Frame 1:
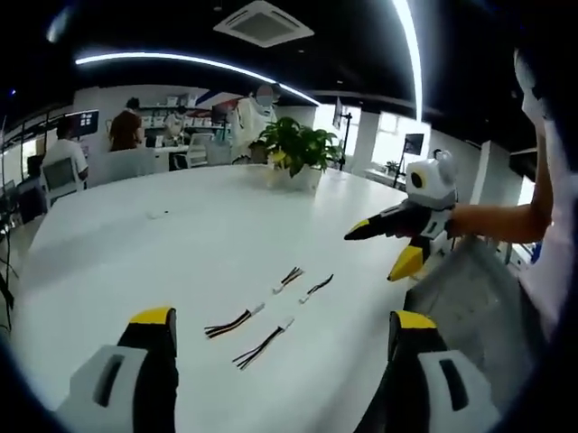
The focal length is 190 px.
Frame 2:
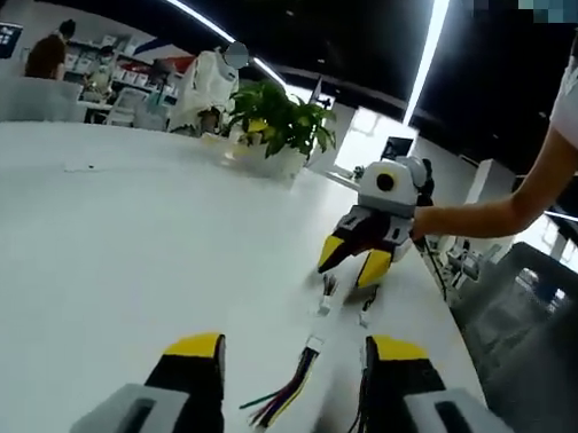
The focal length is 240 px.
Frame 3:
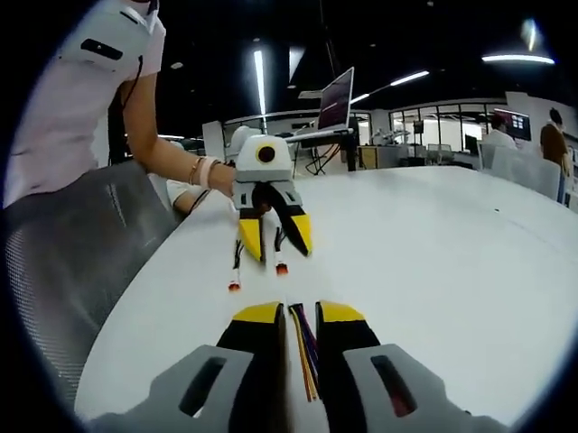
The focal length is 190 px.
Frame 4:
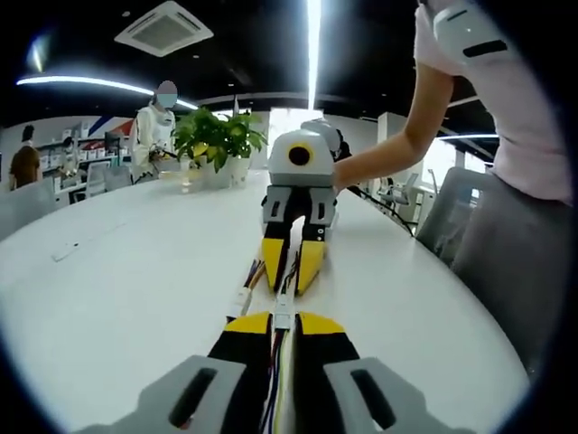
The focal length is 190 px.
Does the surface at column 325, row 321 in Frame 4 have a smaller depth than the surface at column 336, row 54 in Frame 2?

Yes

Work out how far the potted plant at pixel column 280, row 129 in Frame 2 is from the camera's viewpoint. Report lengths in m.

0.69 meters

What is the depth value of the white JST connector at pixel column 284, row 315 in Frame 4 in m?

0.12 meters

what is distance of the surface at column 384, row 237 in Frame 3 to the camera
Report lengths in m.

0.20 meters

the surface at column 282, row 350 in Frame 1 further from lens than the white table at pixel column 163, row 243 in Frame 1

No

